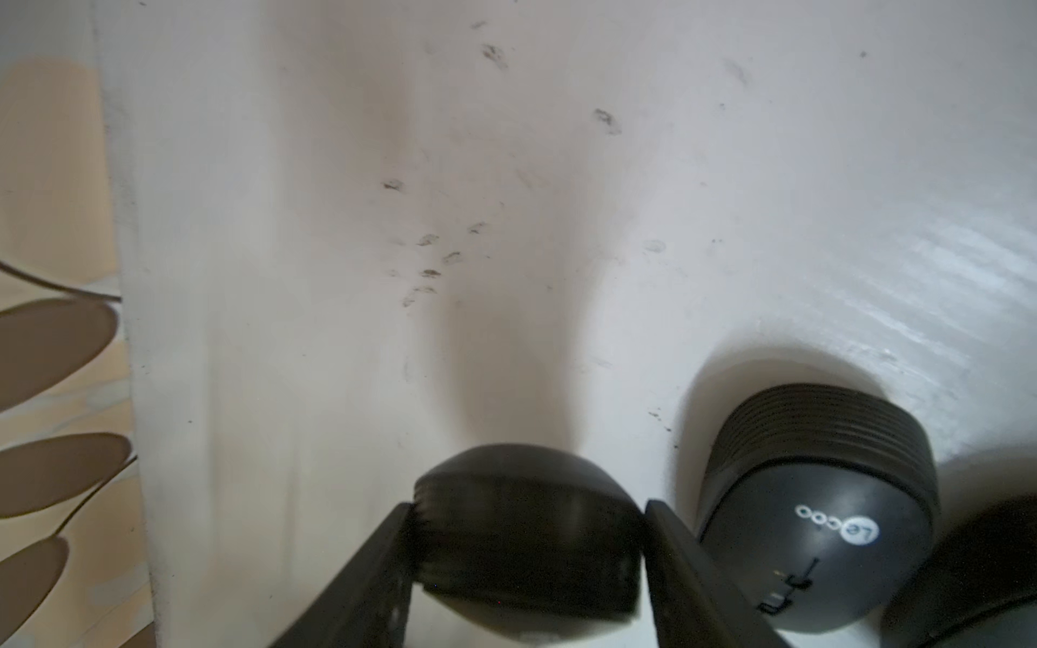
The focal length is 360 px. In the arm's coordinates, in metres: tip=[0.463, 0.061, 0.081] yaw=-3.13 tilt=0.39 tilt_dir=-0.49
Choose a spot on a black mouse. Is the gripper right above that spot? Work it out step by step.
Black mouse: pixel (521, 482)
Where the gripper would land: (526, 526)
Offset right in the picture ~ 0.002 m
Offset up in the picture ~ 0.022 m
Picture right, in the arm's axes = (cos(yaw), sin(yaw)) = (cos(-3.13), sin(-3.13)) = (-1.000, -0.012)
Picture up, in the arm's axes = (-sin(yaw), cos(yaw)) = (0.012, -1.000)
Move = offset right * picture right + offset up * picture up = 0.002 * (-1.000, -0.012) + 0.022 * (0.012, -1.000) = (-0.002, -0.022) m
Target = tip + move = (0.463, 0.061) + (-0.002, -0.022) = (0.461, 0.039) m
Length of the move = sqrt((-0.002)**2 + (-0.022)**2) = 0.022 m
Lined up (within 0.02 m)? 0.022 >= 0.02, so no
